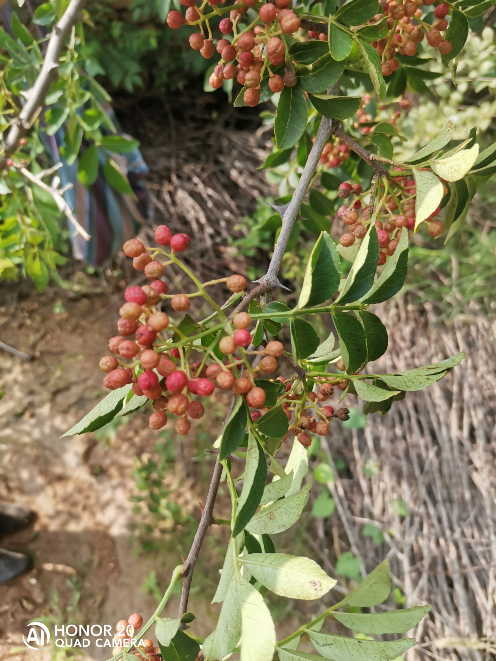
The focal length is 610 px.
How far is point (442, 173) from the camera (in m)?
0.163
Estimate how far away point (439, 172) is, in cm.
16.4
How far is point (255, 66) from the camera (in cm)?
18.4
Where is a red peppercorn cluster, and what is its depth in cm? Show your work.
Position in the image: (385, 216)
Opposite edges: (340, 217), (439, 211)
Size in pixels = sqrt((439 - 340)^2 + (217 - 211)^2) = 99 px
Physical size: about 3.2 cm
Distance = focal length * physical size / size in pixels = 610 * 3.2 / 99 = 19.7 cm
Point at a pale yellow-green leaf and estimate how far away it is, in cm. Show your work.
Position in the image: (289, 575)
Opposite edges: (238, 559), (333, 587)
Size in pixels = sqrt((333 - 238)^2 + (587 - 559)^2) = 99 px
Physical size: about 2.6 cm
Distance = focal length * physical size / size in pixels = 610 * 2.6 / 99 = 16.0 cm
